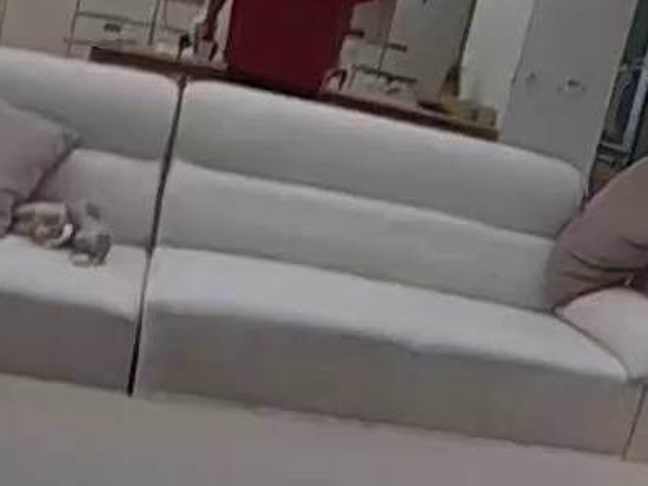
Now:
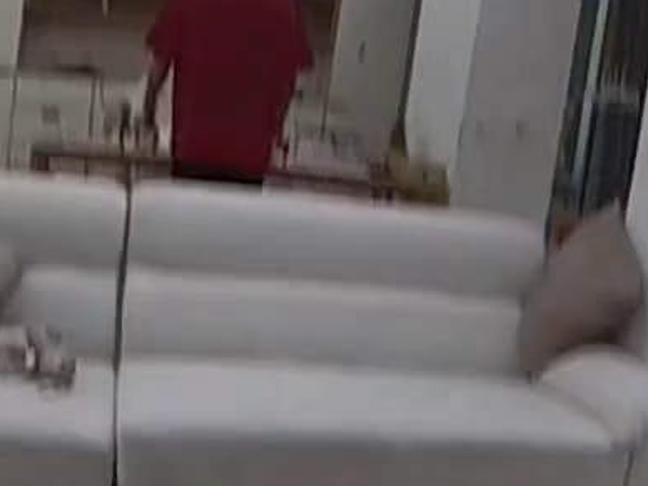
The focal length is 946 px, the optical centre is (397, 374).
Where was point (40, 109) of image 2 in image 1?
[103, 19]
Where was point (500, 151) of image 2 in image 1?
[550, 102]
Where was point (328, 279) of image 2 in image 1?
[367, 193]
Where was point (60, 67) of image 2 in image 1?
out of view
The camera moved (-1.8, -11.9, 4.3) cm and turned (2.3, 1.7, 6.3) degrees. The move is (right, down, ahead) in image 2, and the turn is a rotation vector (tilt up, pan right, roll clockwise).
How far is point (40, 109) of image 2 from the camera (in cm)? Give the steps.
In image 1: (103, 19)
Lens distortion: too large to triangulate
Depth ≈ 516.5 cm
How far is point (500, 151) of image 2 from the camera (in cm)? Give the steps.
In image 1: (550, 102)
Lens distortion: too large to triangulate
Depth ≈ 384.0 cm
